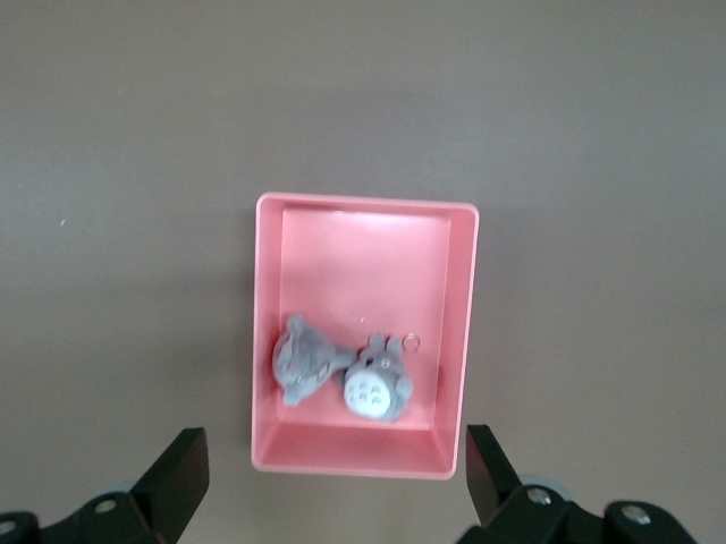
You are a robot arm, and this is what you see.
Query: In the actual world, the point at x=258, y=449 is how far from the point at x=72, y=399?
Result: Somewhere around 299 millimetres.
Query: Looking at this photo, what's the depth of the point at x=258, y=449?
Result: Maybe 518 millimetres.
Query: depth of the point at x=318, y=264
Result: Around 583 millimetres.
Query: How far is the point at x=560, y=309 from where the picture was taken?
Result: The depth is 592 millimetres.
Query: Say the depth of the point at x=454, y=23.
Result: Maybe 540 millimetres.
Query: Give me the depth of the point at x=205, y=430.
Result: Approximately 614 millimetres.
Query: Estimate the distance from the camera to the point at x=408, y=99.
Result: The camera is 552 millimetres from the point at x=408, y=99.
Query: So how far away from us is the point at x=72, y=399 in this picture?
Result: It's roughly 608 millimetres from the lens.
